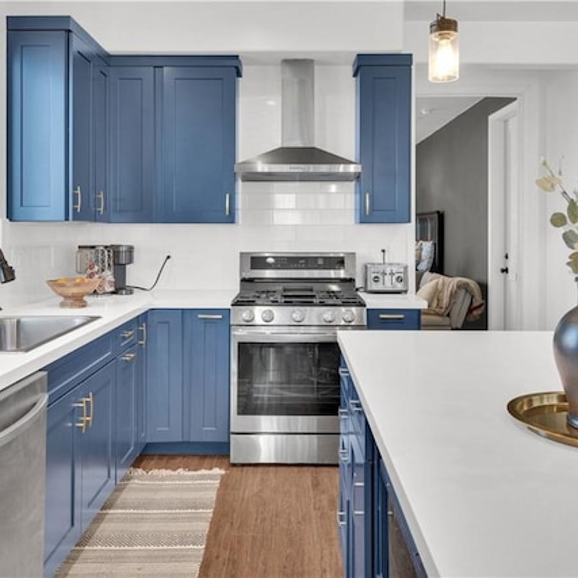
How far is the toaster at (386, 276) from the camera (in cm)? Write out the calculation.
Endpoints: (364, 278), (408, 278)
Actual span ≈ 27.8 cm
Span in pixels = 408 - 364 = 44 px
Focal length ≈ 650 px
Depth = focal length * actual span / span in pixels = 650 * 27.8 / 44 = 410.7 cm
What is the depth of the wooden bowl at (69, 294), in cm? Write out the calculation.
Endpoints: (46, 283), (98, 283)
Actual span ≈ 26.1 cm
Span in pixels = 98 - 46 = 52 px
Depth = focal length * actual span / span in pixels = 650 * 26.1 / 52 = 326.2 cm
